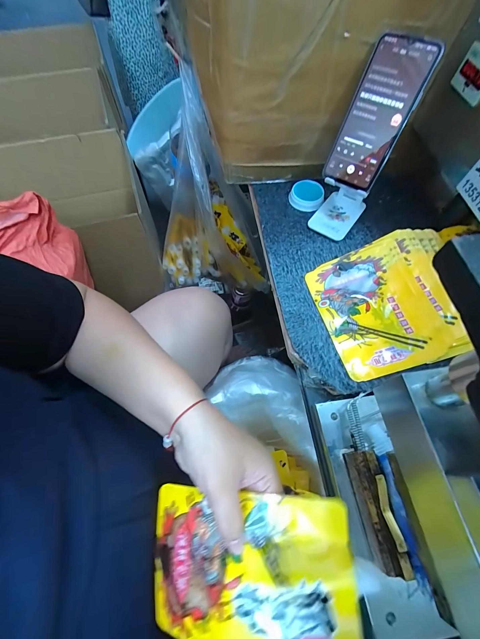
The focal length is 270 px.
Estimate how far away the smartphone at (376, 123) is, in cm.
35.5
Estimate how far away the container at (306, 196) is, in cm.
48.5
